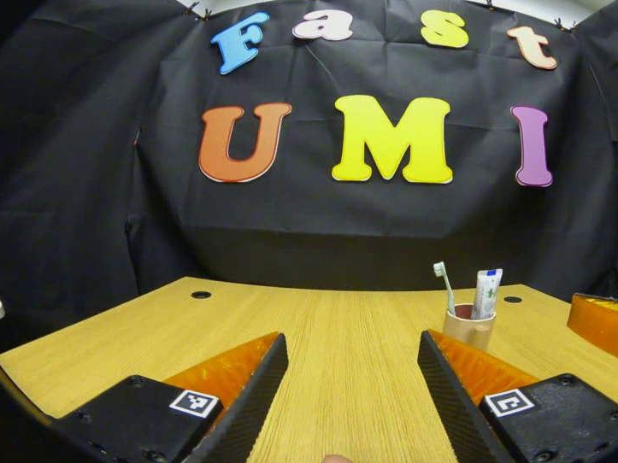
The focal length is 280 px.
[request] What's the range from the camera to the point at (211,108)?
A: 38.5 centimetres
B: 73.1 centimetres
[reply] B: 73.1 centimetres
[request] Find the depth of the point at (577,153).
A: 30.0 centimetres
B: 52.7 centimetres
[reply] B: 52.7 centimetres
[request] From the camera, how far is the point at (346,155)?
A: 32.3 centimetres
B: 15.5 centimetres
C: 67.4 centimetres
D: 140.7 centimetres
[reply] C: 67.4 centimetres
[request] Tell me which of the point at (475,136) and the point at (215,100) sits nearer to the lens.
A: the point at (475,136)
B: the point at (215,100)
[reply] A: the point at (475,136)
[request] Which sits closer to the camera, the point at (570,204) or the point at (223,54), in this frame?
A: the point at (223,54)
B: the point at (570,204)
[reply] B: the point at (570,204)
